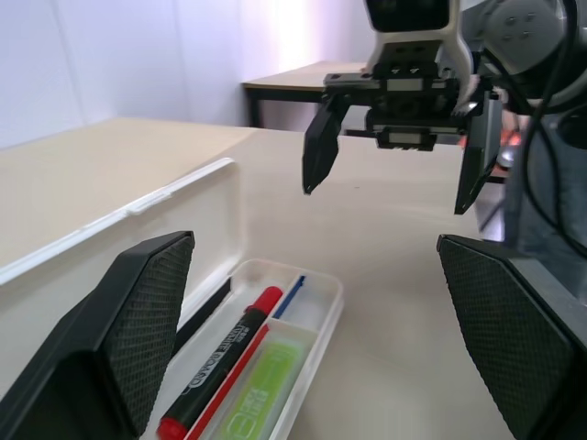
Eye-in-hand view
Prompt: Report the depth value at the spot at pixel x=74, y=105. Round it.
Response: 72 cm

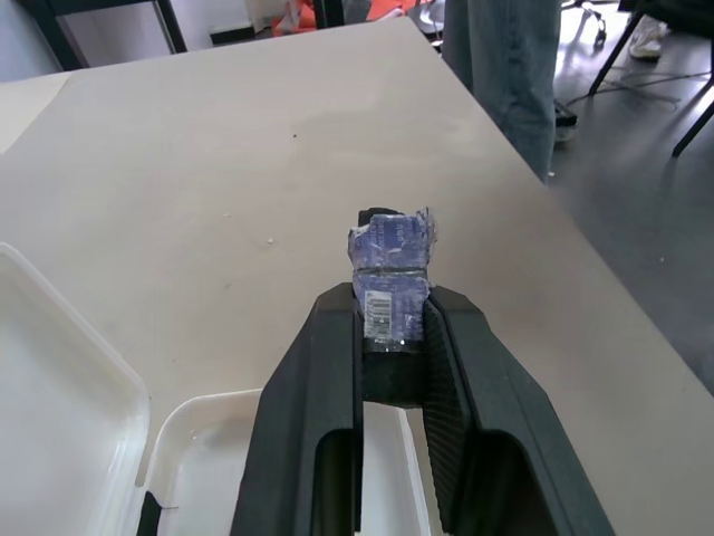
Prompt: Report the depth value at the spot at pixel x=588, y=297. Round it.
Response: 19 cm

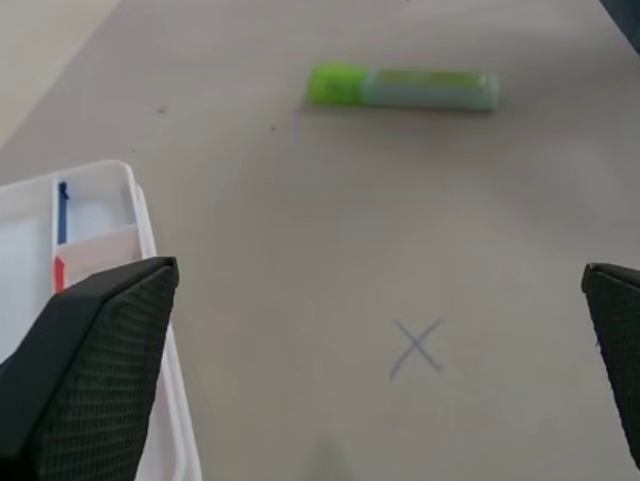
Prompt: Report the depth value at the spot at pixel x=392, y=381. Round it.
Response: 19 cm

